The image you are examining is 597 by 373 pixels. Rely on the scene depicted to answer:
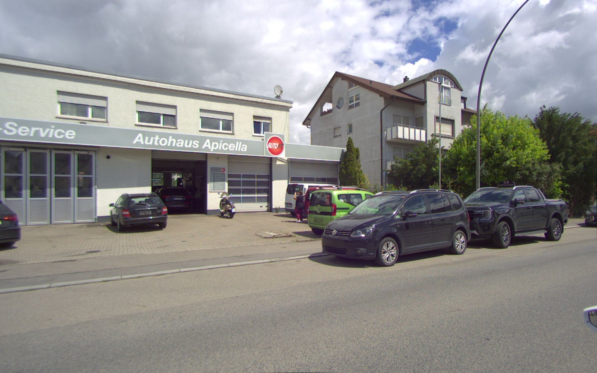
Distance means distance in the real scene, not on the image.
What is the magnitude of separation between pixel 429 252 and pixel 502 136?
14349 millimetres

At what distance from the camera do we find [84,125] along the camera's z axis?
14422mm

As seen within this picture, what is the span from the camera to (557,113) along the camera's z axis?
22.0 meters

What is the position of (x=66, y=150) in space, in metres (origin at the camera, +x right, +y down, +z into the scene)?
(-11.34, -1.77, 14.84)

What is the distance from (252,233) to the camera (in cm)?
1138

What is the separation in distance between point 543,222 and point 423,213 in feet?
19.8

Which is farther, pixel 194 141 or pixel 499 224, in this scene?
pixel 194 141

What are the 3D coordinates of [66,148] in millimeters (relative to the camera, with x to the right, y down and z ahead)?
(-11394, -1890, 14889)

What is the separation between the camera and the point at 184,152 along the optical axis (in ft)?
58.5

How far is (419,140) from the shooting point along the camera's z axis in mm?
24767

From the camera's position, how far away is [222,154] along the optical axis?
1865 cm

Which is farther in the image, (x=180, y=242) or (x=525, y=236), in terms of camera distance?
(x=525, y=236)

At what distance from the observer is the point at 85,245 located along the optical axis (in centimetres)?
879

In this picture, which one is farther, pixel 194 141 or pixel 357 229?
pixel 194 141

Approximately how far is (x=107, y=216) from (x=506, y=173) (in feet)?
73.6

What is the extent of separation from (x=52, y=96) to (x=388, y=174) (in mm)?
21286

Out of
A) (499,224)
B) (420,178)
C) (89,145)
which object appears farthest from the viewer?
(420,178)

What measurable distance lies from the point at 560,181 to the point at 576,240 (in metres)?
13.3

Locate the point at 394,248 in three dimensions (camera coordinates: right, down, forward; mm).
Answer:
(2075, 1275, 6768)

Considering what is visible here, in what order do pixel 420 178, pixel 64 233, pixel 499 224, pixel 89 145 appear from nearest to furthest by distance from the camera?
pixel 499 224 < pixel 64 233 < pixel 89 145 < pixel 420 178

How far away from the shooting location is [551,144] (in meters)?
21.0

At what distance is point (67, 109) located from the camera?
49.9 feet

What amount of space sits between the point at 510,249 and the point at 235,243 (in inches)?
303
